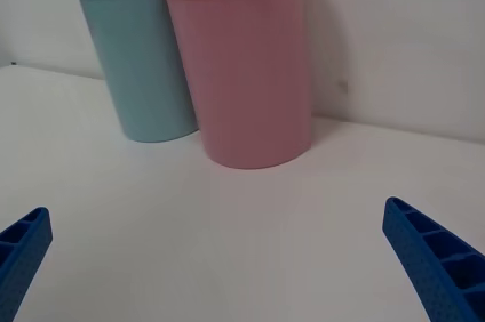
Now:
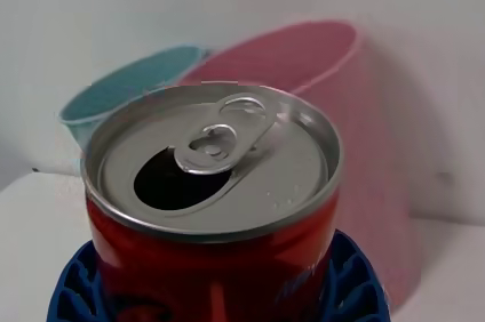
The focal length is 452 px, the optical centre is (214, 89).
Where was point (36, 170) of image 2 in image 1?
[14, 64]
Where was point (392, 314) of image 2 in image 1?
[286, 161]
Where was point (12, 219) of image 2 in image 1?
out of view
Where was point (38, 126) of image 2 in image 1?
[29, 21]
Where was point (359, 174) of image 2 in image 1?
[282, 59]
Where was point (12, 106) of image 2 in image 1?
[7, 0]
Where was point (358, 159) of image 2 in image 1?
[283, 49]
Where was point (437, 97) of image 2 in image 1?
[345, 24]
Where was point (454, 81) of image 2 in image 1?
[357, 13]
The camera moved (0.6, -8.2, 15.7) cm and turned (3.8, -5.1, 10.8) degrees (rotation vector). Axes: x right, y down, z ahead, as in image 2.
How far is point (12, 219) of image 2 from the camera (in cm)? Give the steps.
Match in image 1: out of view, so can't triangulate
Depth by eye: about 78.7 cm
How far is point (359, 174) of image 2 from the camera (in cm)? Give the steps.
Match in image 1: (282, 59)
Lens distortion: small
With the camera's turn undone = (282, 59) rotated by (-3.8, 5.1, -10.8) degrees = (319, 72)
Parallax in y = 72 - 174 = -102 px
Pixels from centre = 72 - 89 = -17 px
Depth = (focal length * move down - pixels from centre * move ahead) / parallax = (452 * (-8.2) - (-17) * 15.7) / (-102) = (-3706.4 - (-266.9)) / (-102) = -3439.5 / (-102) = 33.7 cm
